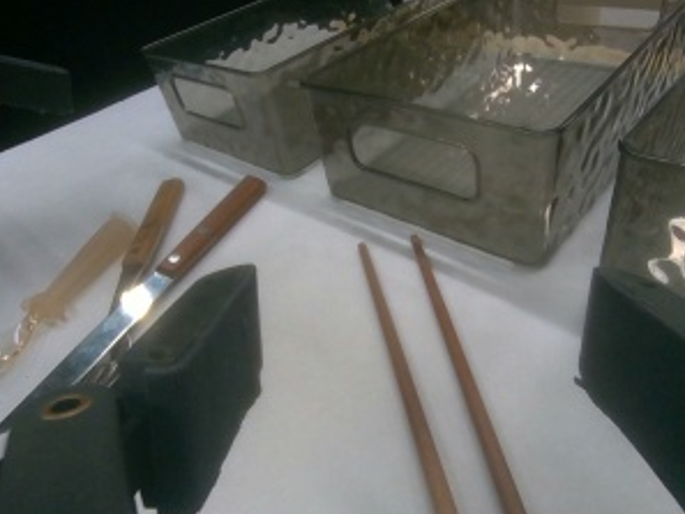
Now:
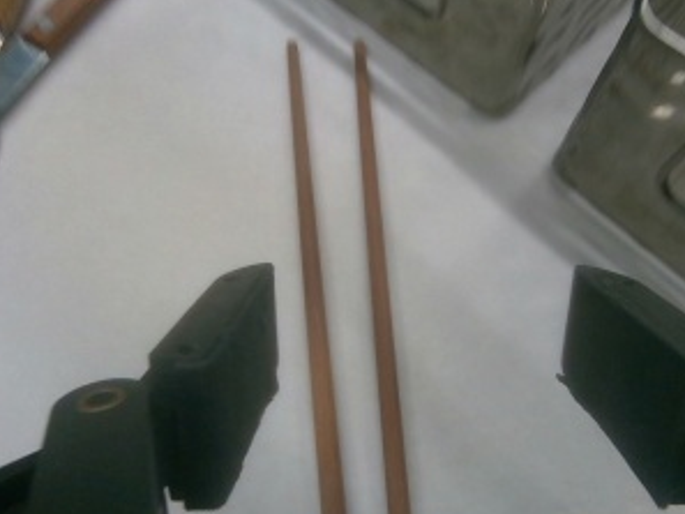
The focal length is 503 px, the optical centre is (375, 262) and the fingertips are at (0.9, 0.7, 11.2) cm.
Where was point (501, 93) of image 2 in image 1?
[537, 248]
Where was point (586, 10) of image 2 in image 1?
[584, 184]
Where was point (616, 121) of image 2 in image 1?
[634, 228]
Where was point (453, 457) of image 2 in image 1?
out of view
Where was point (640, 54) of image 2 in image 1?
[636, 177]
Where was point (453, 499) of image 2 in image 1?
out of view
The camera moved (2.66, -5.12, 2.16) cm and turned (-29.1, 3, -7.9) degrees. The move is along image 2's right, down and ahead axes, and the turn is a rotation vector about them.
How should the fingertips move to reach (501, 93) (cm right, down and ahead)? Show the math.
In image 1: (537, 248)
Lens distortion: small
Without the rotation = (537, 248) rotated by (29.1, -3, 7.9) degrees = (549, -7)
Parallax in y = -7 - 93 = -100 px
Pixels from centre = -7 - 262 = -269 px
Depth = (focal length · move down - pixels from centre · move ahead) / parallax = (503 · (-5.12) - (-269) · 2.16) / (-100) = (-2575.36 - (-581.04)) / (-100) = -1994.32 / (-100) = 19.9 cm
Right of the camera = (x - centre x) · depth / focal length = (501 - 375) · 19.9 / 503 = 5.0 cm
Down from the camera = (y - centre y) · depth / focal length = (93 - 262) · 19.9 / 503 = -6.7 cm
Offset = (right, down, depth) - fingertips = (5.0, -6.7, 19.9) - (0.9, 0.7, 11.2) = (4.1, -7.4, 8.7) cm
Is that point where the fingertips would close? no
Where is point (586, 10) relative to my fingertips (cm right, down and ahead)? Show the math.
In image 1: (584, 184)
Lens distortion: small
Without the rotation = (584, 184) rotated by (29.1, -3, 7.9) degrees = (627, -84)
Parallax in y = -84 - 10 = -94 px
Pixels from centre = -84 - 262 = -346 px
Depth = (focal length · move down - pixels from centre · move ahead) / parallax = (503 · (-5.12) - (-346) · 2.16) / (-94) = (-2575.36 - (-747.36)) / (-94) = -1828 / (-94) = 19.4 cm
Right of the camera ≈ 8.3 cm
Down from the camera ≈ -9.8 cm
Offset = (right, down, depth) - fingertips = (8.3, -9.8, 19.4) - (0.9, 0.7, 11.2) = (7.4, -10.5, 8.2) cm
Is that point where the fingertips would close? no
